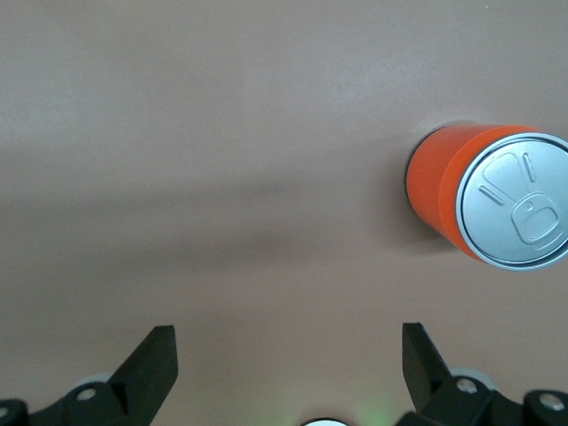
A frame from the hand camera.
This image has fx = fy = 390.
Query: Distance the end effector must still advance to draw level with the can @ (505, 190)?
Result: 28.2 cm
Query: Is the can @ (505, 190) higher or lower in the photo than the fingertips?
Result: higher
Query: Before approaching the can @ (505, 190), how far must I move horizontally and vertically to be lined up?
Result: right by 23.5 cm and up by 2.6 cm
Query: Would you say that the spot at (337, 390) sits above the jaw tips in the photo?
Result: no
